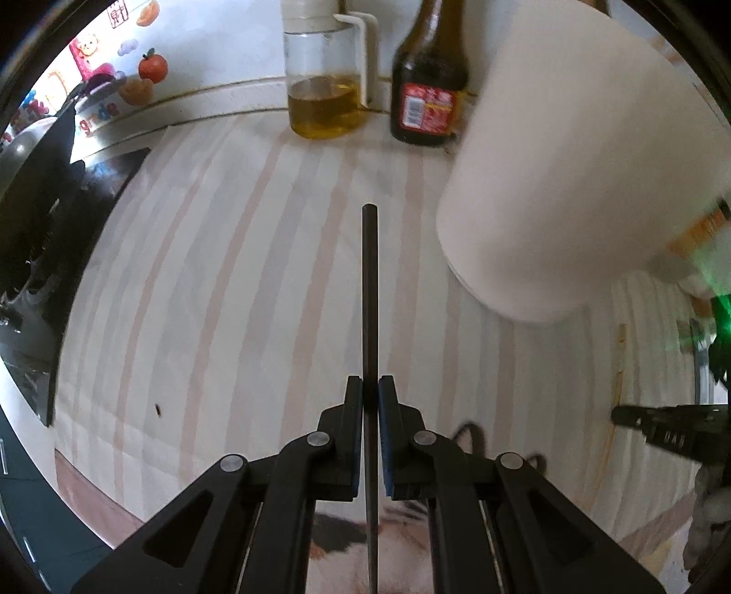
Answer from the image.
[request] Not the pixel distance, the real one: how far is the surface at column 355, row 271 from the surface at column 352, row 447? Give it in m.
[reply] 0.134 m.
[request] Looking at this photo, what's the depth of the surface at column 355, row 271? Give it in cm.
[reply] 18.9 cm.
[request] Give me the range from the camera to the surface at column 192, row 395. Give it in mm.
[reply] 157 mm.
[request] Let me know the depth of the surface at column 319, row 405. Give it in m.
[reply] 0.161 m.
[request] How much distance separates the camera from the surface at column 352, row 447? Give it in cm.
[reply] 7.2 cm.
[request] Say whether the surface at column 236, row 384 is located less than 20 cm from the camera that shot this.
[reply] Yes.
